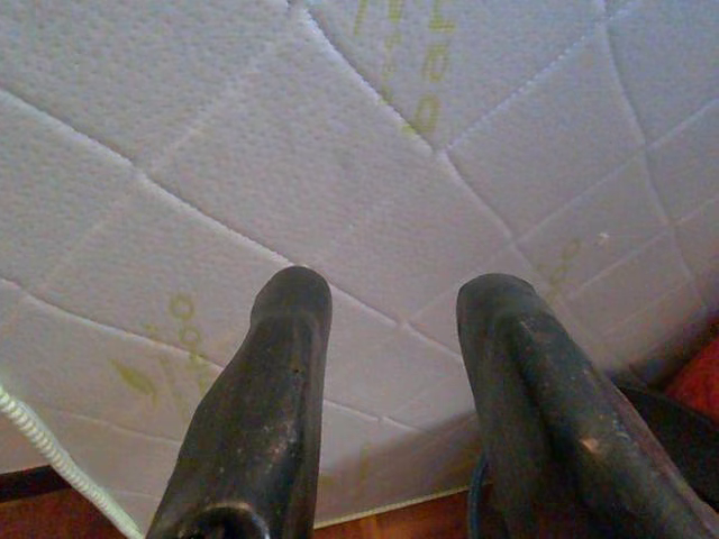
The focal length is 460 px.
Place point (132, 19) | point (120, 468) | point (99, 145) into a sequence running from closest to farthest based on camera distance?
1. point (132, 19)
2. point (99, 145)
3. point (120, 468)

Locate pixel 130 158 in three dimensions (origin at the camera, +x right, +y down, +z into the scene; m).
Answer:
(-0.115, -0.057, 0.224)

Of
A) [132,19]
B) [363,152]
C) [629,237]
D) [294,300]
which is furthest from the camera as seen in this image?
[629,237]

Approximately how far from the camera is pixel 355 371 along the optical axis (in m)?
0.405

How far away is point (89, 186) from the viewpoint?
22.8 cm

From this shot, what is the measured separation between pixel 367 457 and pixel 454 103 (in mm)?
437

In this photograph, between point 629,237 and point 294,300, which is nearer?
point 294,300

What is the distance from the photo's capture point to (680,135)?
1.009 ft

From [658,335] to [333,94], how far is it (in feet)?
1.619

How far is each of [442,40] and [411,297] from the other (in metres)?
0.187

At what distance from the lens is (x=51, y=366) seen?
1.019ft

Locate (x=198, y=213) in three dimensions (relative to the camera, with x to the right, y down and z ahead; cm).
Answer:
(-9.2, -3.4, 25.4)

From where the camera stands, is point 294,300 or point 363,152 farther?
point 363,152

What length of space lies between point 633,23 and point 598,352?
372 millimetres

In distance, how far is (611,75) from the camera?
0.852 ft

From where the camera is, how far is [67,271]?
260 mm

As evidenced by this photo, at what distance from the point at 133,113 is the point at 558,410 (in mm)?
220

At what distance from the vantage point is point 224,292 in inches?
11.80

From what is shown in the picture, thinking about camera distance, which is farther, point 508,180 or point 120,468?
point 120,468

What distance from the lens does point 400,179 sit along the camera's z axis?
272 mm

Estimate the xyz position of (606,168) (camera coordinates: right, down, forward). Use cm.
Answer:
(16.8, -7.3, 31.0)

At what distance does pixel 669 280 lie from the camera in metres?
0.441

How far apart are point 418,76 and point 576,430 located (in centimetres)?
21.2
